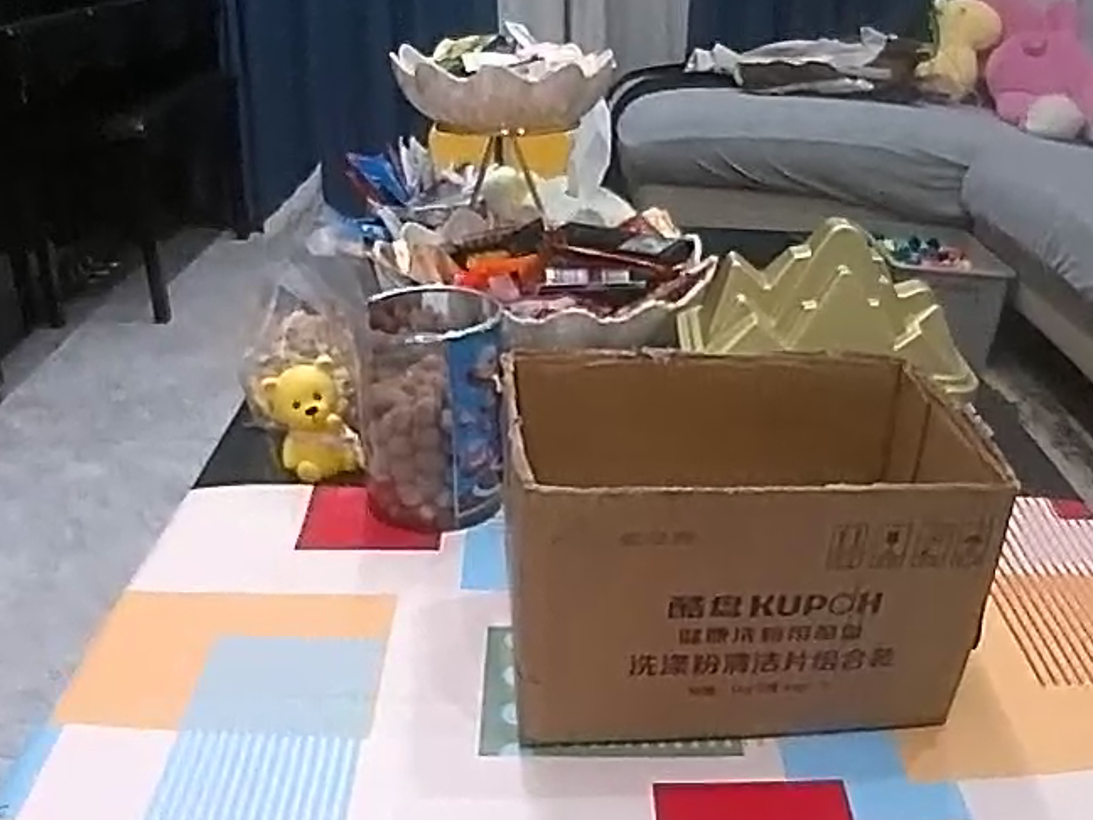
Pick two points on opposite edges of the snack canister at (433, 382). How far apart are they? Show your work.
Physical span: about 16.5 cm
Endpoints: (433, 287), (433, 528)
Apparent span = 528 - 287 = 241 px
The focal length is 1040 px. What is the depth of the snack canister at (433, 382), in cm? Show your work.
Depth = focal length * physical span / apparent span = 1040 * 16.5 / 241 = 71.2 cm
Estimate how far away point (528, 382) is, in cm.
56.0
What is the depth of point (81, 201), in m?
2.116
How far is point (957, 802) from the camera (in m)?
0.468
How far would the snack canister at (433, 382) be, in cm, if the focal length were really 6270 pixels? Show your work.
Depth = focal length * physical span / apparent span = 6270 * 16.5 / 241 = 429.3 cm
